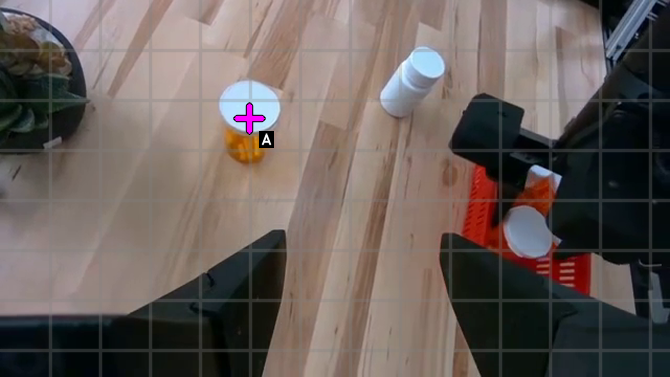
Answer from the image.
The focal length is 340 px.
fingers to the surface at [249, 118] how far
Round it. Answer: 18 centimeters
